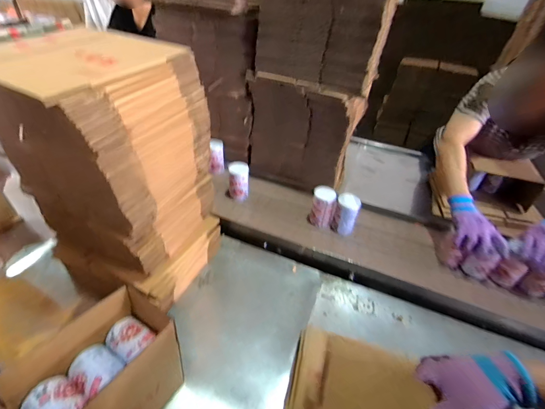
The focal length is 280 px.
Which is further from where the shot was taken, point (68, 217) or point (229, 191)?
point (229, 191)

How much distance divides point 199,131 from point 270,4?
39.2cm

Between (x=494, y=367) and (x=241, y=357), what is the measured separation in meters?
0.46

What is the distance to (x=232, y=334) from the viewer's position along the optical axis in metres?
0.64

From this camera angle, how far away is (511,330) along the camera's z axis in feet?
2.02

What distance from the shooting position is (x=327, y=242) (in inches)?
31.39

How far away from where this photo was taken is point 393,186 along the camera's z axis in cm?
117.3

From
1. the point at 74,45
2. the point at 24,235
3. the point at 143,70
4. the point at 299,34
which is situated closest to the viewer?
the point at 143,70

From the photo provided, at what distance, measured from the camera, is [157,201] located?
55.6cm

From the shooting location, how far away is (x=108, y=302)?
49.9cm

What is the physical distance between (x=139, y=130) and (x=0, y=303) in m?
0.62

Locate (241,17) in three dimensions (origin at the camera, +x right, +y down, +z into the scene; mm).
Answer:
(-85, -515, 765)

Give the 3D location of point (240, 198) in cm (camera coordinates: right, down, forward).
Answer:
(-10.5, -2.0, 91.7)

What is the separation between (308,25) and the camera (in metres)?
0.69

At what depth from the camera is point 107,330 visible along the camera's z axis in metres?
0.50

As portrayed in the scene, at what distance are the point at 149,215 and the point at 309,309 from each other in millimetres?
427

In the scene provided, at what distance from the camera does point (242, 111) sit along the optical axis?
35.85 inches

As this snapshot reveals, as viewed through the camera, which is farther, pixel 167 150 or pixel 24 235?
pixel 24 235

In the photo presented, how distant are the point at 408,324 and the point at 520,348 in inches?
9.18

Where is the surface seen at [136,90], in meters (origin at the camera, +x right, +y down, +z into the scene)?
(-0.212, -0.177, 0.431)

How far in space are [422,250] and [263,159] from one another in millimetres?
593

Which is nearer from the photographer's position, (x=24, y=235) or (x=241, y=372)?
(x=241, y=372)

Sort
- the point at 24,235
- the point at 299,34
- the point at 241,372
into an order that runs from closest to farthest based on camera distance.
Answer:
the point at 241,372 → the point at 299,34 → the point at 24,235
